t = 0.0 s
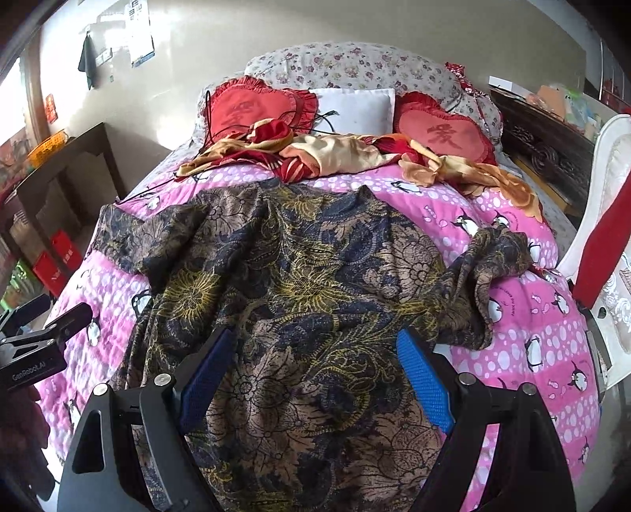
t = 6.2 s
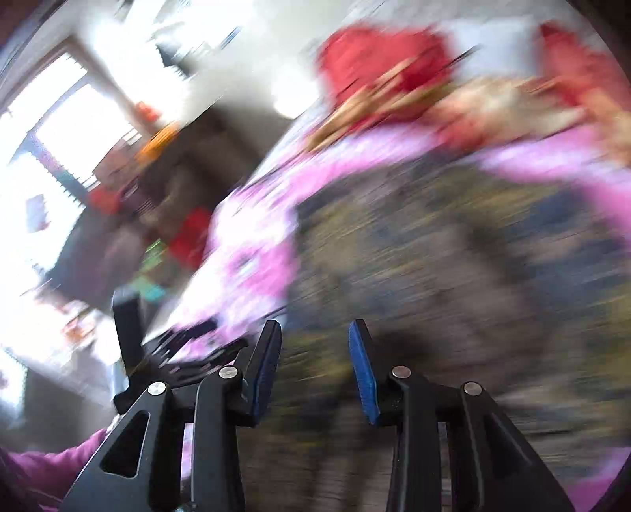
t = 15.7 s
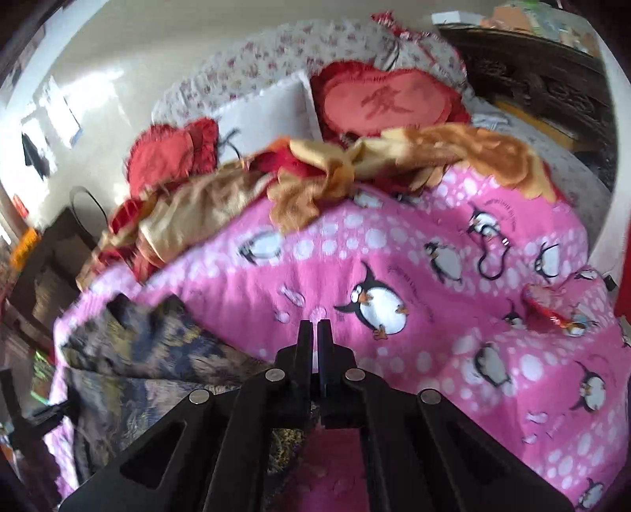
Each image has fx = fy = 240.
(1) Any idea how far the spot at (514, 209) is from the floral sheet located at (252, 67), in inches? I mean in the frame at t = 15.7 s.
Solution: 29.3
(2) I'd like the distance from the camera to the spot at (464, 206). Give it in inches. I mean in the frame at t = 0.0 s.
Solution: 13.1
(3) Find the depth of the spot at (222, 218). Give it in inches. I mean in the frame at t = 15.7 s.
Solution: 11.1
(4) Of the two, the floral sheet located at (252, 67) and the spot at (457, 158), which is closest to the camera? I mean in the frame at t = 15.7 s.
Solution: spot at (457, 158)
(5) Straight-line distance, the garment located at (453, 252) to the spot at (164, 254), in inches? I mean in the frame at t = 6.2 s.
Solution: 84.3
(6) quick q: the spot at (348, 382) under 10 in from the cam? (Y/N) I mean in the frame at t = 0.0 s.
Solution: Y.
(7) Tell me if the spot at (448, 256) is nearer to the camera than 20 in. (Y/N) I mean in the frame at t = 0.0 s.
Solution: Y.
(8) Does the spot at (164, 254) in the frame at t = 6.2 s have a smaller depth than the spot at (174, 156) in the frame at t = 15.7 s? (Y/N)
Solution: N.
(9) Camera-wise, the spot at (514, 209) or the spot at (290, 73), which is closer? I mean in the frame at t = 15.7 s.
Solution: spot at (514, 209)
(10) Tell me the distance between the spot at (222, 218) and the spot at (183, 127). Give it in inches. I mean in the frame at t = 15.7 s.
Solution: 19.6
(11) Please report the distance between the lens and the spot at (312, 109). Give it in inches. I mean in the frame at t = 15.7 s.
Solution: 21.7
